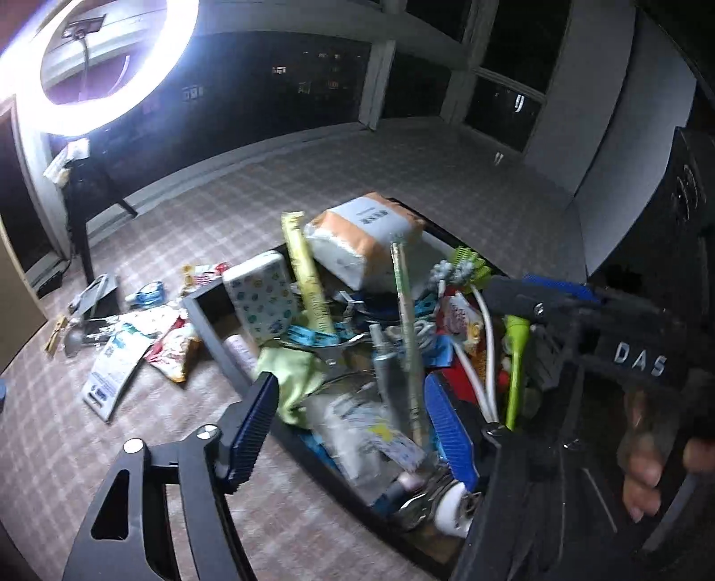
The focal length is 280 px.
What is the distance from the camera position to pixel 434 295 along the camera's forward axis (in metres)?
0.285

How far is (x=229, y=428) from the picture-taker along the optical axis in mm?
76

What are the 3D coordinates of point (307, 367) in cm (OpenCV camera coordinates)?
(-4.2, 5.8, 23.4)

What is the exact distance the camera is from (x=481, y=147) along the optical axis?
0.975 m

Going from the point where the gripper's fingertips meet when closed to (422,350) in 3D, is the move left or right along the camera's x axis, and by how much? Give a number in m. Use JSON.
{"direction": "right", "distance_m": 0.061}

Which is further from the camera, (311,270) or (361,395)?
(311,270)

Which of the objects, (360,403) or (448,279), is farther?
(448,279)

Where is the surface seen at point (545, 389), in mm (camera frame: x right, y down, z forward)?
(225, 104, 258)

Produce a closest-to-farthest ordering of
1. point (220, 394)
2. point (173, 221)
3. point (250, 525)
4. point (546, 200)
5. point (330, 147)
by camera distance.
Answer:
1. point (250, 525)
2. point (220, 394)
3. point (173, 221)
4. point (330, 147)
5. point (546, 200)

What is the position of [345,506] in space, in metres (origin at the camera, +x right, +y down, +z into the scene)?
(-0.006, 0.138, 0.149)

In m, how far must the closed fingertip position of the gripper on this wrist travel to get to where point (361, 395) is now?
0.091

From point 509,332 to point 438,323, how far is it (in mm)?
87

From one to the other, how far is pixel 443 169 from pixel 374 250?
550mm

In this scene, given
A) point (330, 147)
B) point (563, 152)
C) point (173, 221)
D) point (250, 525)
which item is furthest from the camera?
point (563, 152)

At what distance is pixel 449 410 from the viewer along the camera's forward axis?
0.087 metres

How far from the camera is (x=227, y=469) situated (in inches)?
2.44

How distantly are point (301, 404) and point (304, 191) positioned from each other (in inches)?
15.05

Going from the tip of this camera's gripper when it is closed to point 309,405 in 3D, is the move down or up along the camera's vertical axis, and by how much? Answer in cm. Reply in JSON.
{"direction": "down", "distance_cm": 4.6}

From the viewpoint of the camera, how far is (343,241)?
260 mm

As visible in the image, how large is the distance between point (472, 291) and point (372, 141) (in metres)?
0.622

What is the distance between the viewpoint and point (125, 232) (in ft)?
1.110

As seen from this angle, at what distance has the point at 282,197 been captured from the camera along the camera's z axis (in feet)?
1.436

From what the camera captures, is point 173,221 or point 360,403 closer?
point 360,403

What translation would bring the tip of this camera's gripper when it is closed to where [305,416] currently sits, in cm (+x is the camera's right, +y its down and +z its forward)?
(-3.7, 5.3, 6.5)

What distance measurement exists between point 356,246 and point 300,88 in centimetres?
57.8

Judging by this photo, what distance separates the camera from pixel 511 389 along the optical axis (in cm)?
22.2

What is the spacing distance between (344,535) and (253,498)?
80mm
